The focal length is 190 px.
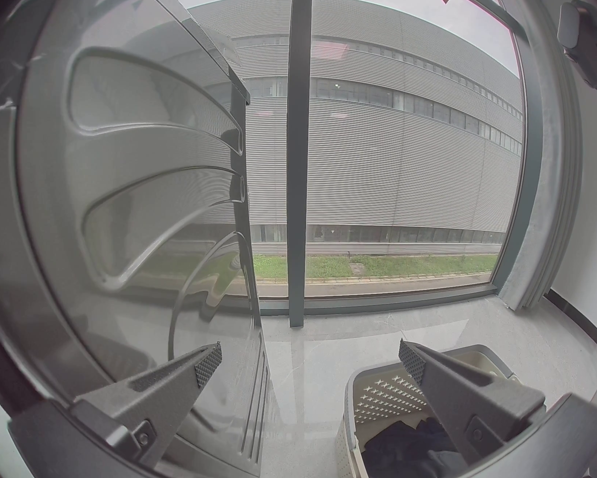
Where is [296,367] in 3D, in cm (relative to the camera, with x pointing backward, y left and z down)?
(-63.3, 1.0, 49.2)

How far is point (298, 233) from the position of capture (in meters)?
0.68

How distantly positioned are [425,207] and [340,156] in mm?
492

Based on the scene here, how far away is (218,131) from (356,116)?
676 mm

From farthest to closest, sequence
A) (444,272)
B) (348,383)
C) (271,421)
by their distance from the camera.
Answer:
1. (444,272)
2. (271,421)
3. (348,383)

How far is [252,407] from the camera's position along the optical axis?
1.033ft

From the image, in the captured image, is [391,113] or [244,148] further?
[391,113]

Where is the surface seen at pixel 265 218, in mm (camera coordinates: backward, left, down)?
(-785, 137, -86)

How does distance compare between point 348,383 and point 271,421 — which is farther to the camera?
point 271,421

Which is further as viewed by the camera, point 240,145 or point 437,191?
point 437,191

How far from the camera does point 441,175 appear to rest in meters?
0.76

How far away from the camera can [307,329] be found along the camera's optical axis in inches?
32.67

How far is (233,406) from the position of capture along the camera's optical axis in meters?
0.22

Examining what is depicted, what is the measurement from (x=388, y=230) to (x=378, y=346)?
53.9cm

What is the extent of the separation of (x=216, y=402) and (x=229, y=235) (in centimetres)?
22.7

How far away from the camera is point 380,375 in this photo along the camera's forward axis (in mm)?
298

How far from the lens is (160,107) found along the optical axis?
10.6cm

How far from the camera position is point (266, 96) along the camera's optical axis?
61.1cm

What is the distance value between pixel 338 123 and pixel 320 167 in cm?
19.5

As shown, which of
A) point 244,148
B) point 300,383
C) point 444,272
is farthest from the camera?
point 444,272

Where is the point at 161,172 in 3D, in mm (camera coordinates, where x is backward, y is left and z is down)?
(-121, 103, -51)

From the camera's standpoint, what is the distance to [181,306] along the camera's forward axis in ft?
0.47

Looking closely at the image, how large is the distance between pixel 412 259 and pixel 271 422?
0.97 meters
